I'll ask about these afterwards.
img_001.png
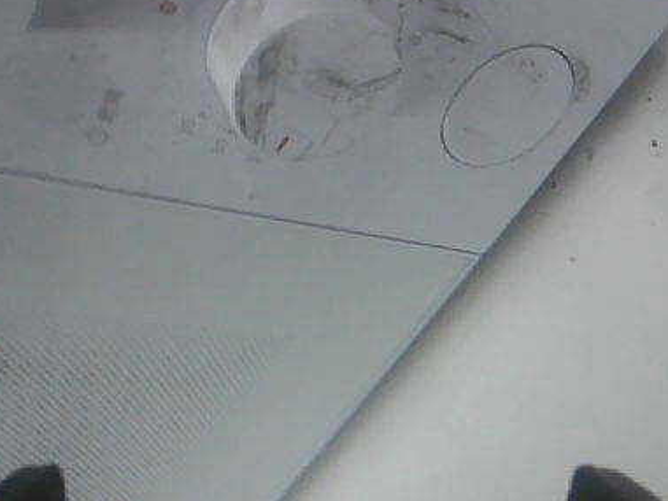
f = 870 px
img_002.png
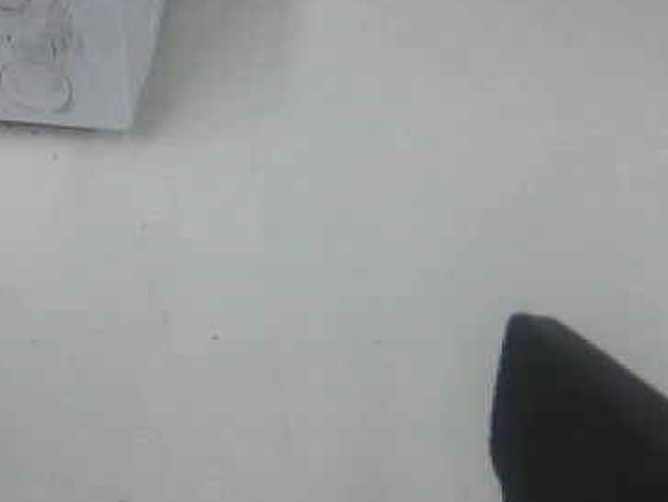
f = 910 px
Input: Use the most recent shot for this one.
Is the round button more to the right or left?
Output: left
